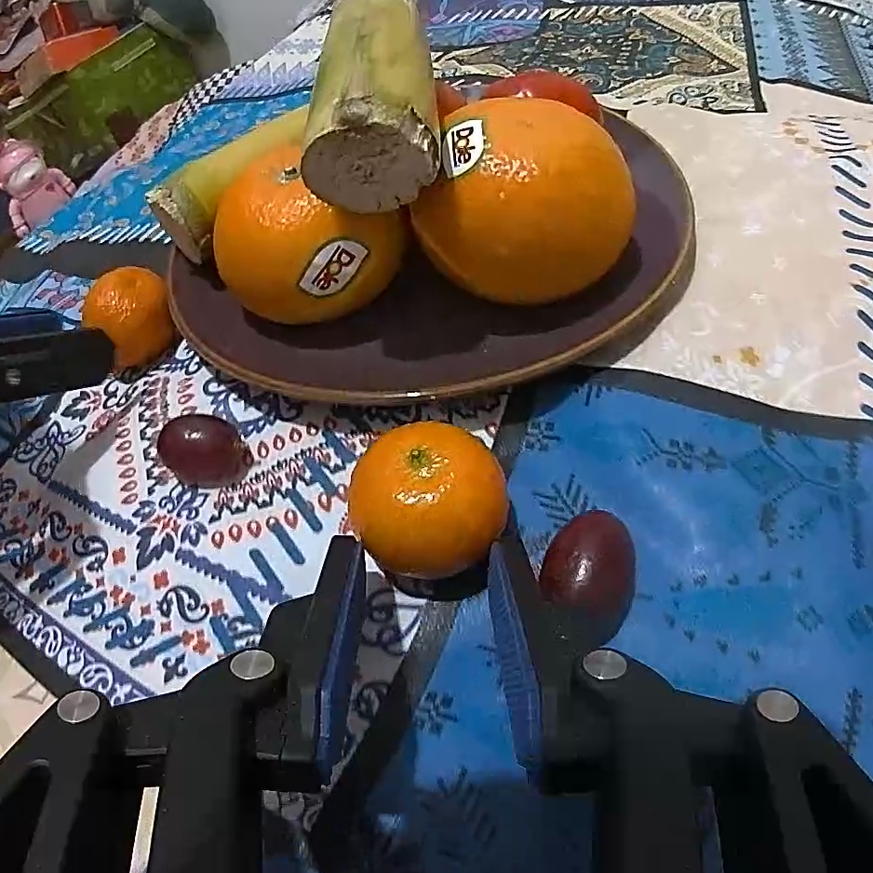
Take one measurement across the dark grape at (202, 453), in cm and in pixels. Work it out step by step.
Real span ≈ 2.0 cm
Edge pixels: (202, 414), (202, 485)
Apparent span = 485 - 414 = 71 px
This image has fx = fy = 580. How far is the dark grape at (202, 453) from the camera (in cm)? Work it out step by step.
Distance = focal length × real span / apparent span = 580 × 2.0 / 71 = 16.3 cm
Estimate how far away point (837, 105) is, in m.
0.247
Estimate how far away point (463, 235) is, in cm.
14.5
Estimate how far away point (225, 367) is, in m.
0.160
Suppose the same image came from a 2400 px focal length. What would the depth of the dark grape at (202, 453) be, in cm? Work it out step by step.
Distance = focal length × real span / apparent span = 2400 × 2.0 / 71 = 67.6 cm
